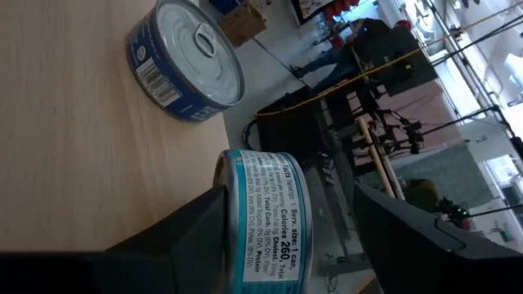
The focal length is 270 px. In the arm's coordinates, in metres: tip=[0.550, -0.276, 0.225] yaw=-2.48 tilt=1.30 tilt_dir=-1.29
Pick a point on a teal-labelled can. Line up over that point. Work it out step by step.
Teal-labelled can: pixel (270, 220)
Where the gripper would land: (288, 194)
Offset right in the picture ≈ -0.009 m
Offset up in the picture ≈ -0.015 m
Picture right, in the arm's axes = (cos(yaw), sin(yaw)) = (cos(-2.48), sin(-2.48)) = (-0.789, -0.614)
Picture up, in the arm's axes = (-sin(yaw), cos(yaw)) = (0.614, -0.789)
Move = offset right · picture right + offset up · picture up = -0.009 · (-0.789, -0.614) + (-0.015) · (0.614, -0.789) = (-0.002, 0.017) m
New position = tip + move = (0.550, -0.276) + (-0.002, 0.017) = (0.548, -0.259) m
Length of the move = √((-0.002)² + 0.017²) = 0.017 m
Already lined up (within 0.02 m)? 0.017 < 0.02, so yes
